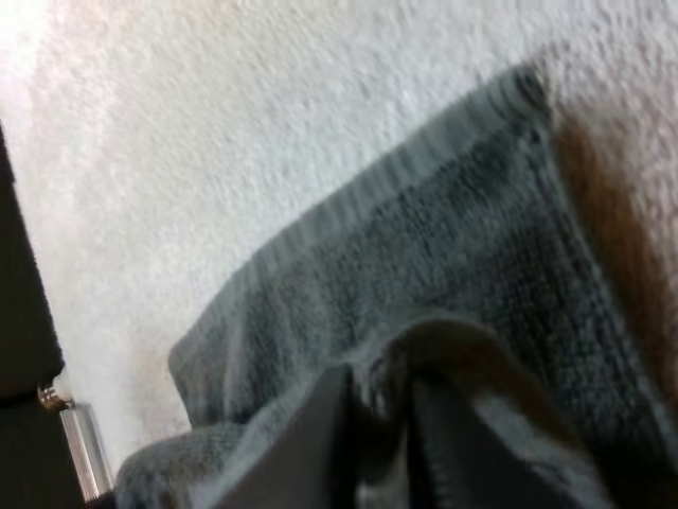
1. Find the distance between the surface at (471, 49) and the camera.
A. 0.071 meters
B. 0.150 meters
B
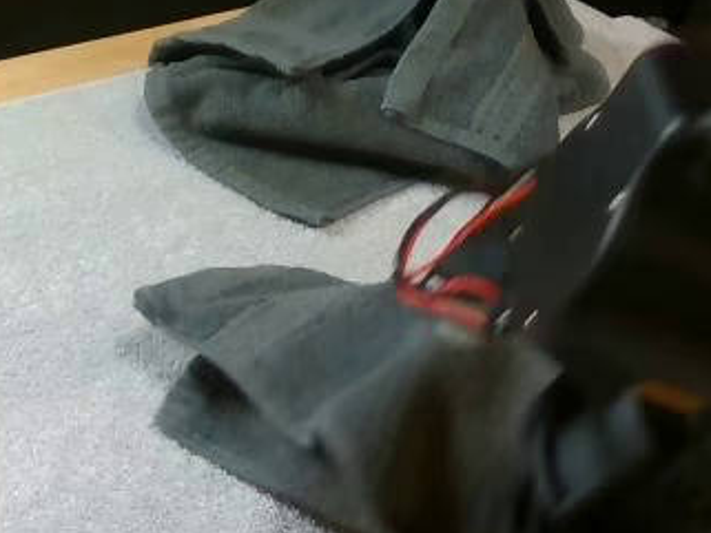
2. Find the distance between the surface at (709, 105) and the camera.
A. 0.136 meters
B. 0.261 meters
B
